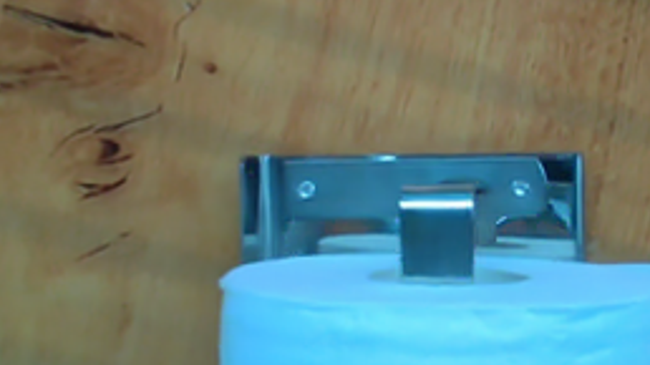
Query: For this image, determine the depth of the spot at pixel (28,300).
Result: ~36.1 centimetres.
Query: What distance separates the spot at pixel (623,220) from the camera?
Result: ~34.1 centimetres.
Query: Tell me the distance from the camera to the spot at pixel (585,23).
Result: ~34.2 centimetres.
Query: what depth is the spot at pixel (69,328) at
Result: ~36.0 centimetres.
